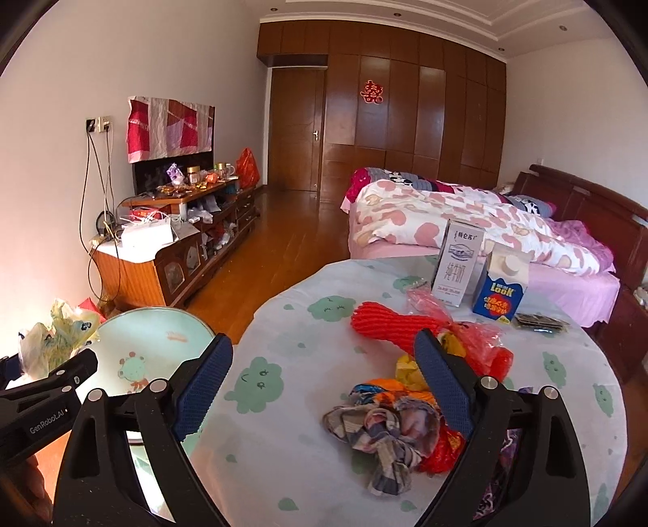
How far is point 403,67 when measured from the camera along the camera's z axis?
2.445 meters

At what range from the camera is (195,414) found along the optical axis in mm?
66

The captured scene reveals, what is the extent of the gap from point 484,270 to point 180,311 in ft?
1.505

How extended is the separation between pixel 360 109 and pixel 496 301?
3.291 m

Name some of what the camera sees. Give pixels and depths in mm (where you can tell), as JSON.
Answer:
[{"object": "tablecloth", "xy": [284, 365], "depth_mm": 239}, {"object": "red mesh sleeve", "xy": [389, 324]}]

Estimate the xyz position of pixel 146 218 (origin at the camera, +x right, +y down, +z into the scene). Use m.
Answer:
(-0.924, -0.254, 1.082)

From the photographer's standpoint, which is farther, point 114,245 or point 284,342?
point 114,245

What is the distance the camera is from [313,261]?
5.955 ft

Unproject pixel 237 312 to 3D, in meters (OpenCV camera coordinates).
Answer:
(-0.427, 0.239, 1.234)

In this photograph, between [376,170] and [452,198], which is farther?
[376,170]

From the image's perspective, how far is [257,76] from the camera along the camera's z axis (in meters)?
2.777

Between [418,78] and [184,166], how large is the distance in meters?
3.092

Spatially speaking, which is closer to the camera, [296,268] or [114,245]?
[114,245]

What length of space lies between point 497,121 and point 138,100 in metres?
4.209

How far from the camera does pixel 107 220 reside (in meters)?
0.920

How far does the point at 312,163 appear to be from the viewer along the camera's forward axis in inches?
147.96

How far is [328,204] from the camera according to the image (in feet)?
10.833

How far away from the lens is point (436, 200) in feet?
4.320
